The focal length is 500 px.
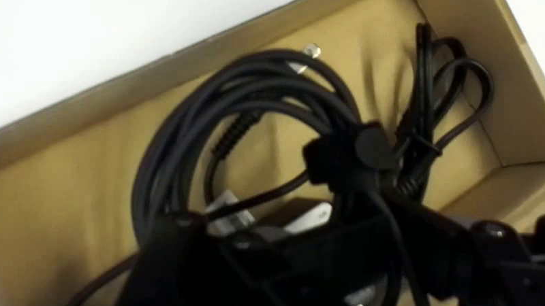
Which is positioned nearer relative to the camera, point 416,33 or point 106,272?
point 106,272

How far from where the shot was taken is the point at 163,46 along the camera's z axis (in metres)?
0.221

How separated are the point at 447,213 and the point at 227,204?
11.2 cm

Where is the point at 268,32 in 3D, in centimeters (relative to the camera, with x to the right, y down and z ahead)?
(-0.2, -5.2, 21.5)

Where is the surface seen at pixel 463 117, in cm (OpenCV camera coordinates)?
(10.3, -1.9, 26.8)

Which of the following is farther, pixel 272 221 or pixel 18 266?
pixel 272 221

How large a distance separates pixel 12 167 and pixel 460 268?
0.167 meters

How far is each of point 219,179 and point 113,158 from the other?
46 mm

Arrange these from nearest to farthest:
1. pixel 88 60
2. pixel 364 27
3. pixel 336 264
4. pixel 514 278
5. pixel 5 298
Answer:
pixel 514 278, pixel 336 264, pixel 5 298, pixel 88 60, pixel 364 27

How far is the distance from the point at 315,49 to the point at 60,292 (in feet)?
0.504

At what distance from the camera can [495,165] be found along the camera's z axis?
0.271m

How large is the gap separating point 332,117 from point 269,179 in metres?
0.051

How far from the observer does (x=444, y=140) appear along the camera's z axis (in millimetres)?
253

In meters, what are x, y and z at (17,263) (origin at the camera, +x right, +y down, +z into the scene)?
(-0.097, 0.042, 0.191)

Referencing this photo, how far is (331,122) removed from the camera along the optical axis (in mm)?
192

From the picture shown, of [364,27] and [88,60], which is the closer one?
[88,60]

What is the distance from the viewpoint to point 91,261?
0.657 feet

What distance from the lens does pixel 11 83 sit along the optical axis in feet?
0.651

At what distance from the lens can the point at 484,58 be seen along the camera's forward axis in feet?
0.827

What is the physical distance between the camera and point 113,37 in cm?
21.4

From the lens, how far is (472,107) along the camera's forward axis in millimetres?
270

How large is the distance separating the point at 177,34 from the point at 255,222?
91 mm

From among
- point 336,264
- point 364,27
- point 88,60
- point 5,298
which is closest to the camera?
point 336,264
